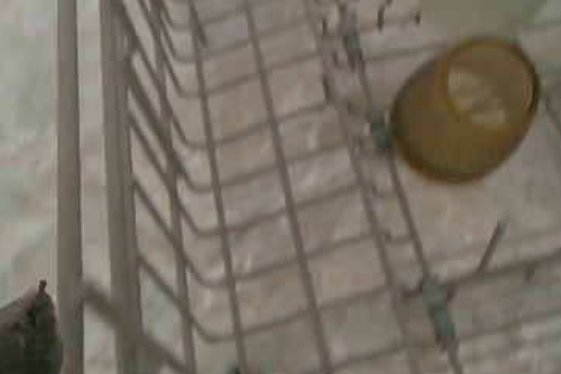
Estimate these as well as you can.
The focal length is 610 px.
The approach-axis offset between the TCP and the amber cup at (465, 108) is 18.7 cm.
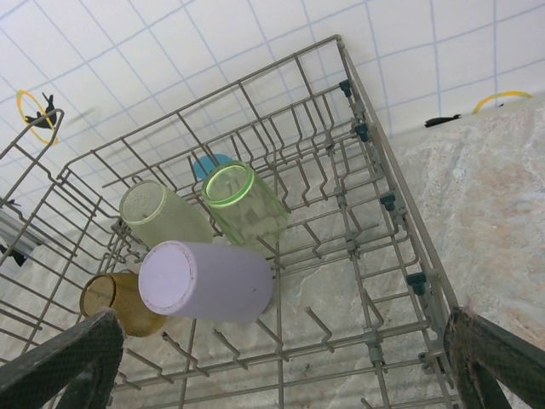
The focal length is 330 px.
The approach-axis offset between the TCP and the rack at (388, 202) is 18.5 cm.
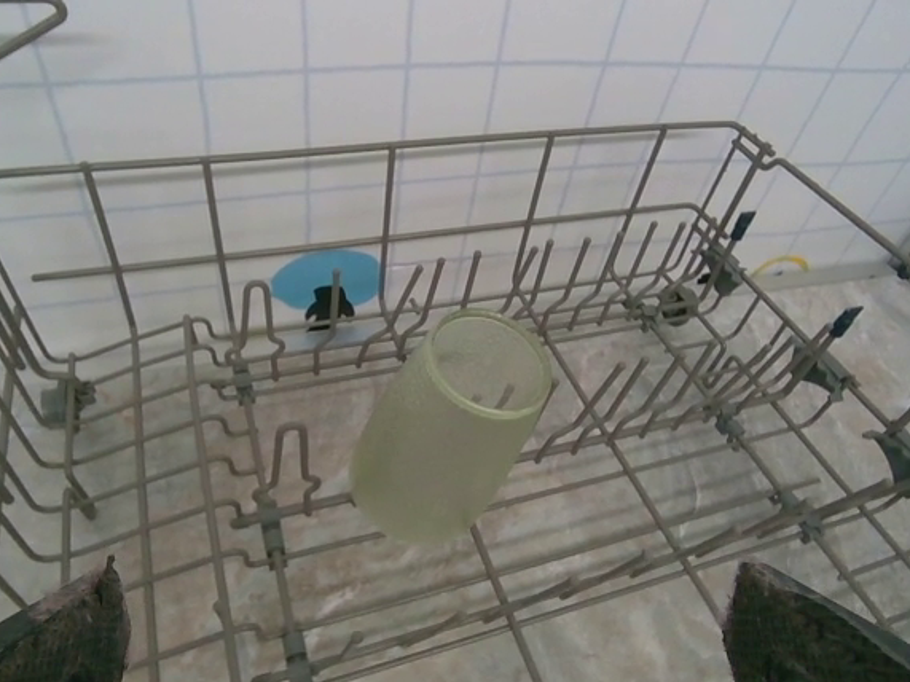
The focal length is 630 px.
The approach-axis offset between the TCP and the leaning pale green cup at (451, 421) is 15.3 cm.
